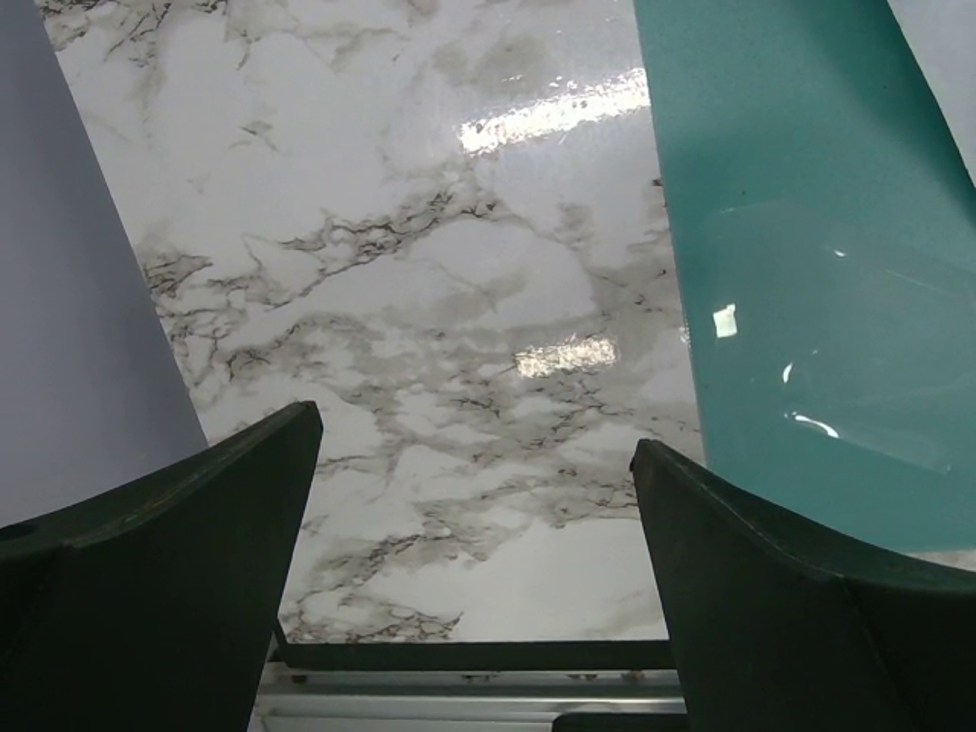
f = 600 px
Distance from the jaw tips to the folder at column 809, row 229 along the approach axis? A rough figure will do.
Estimated 10 cm.
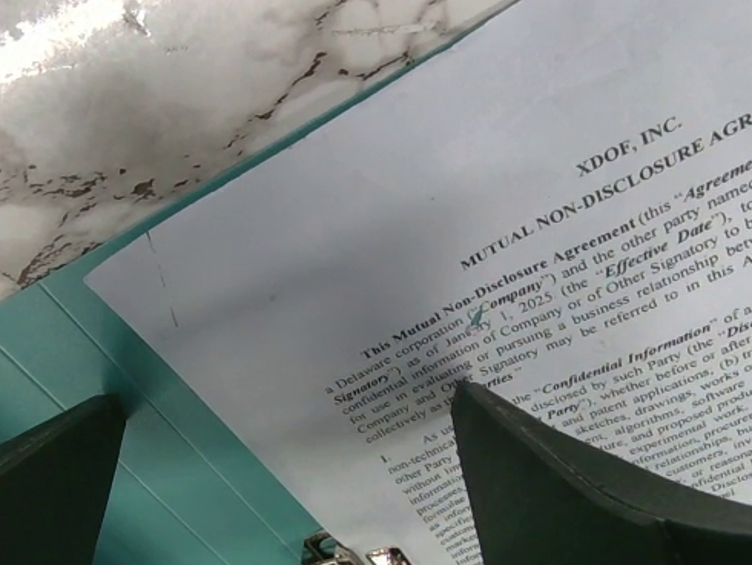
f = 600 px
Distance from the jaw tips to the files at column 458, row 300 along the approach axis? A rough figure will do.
Estimated 1 cm.
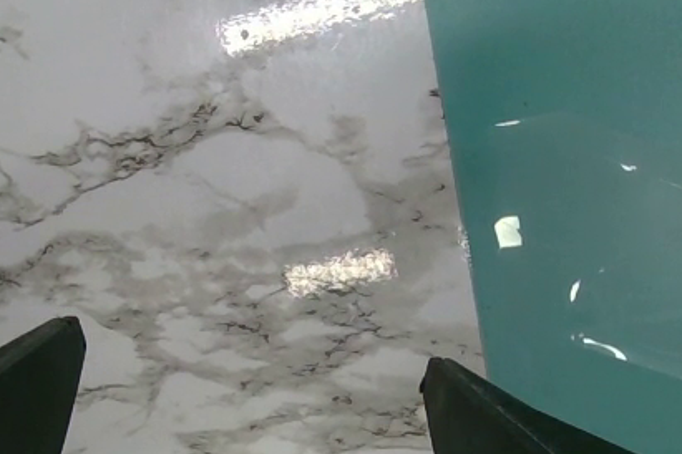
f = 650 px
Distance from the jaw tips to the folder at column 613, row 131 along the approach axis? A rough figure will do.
Estimated 11 cm.
